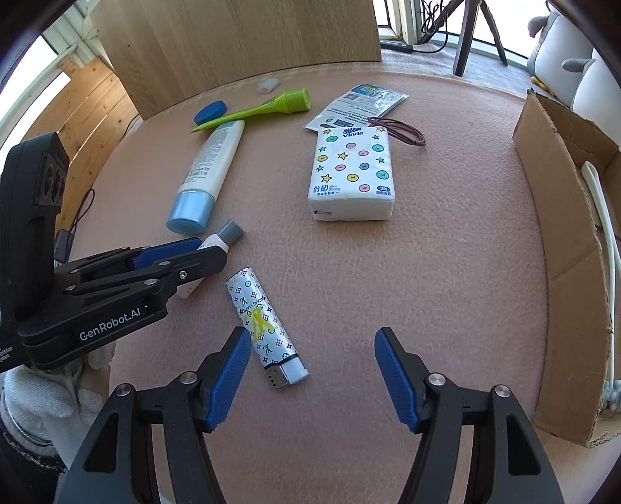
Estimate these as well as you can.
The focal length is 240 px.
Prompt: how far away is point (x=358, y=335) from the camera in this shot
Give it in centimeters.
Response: That's 14 cm.

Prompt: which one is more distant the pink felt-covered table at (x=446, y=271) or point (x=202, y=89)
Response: Point (x=202, y=89).

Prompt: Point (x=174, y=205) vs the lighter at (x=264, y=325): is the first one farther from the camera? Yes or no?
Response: Yes

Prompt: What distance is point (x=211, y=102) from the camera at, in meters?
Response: About 0.30 m.

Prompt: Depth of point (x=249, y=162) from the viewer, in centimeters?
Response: Roughly 21 cm.

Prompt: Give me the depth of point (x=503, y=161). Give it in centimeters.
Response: I'd estimate 14 cm.

